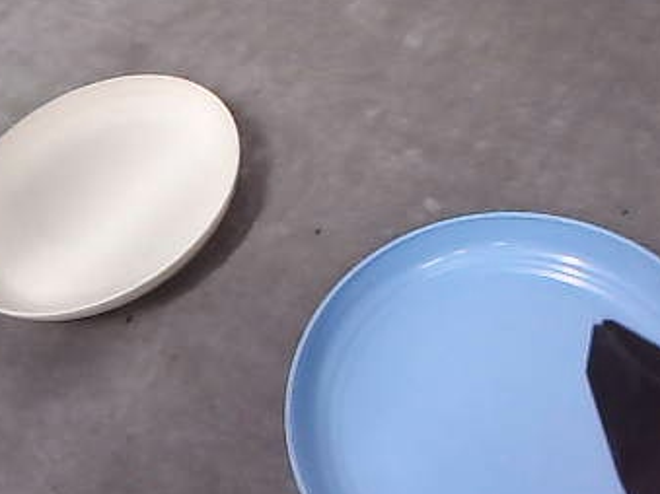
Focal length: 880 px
Input: Operator check: the blue plate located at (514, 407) left or right of TCP?
Output: right
Input: Camera frame question: should the TCP go up or down to point at the blue plate?
Output: down
Input: Along the approach axis only, how far from the fingertips to the blue plate, in cm?
Output: 22.8 cm
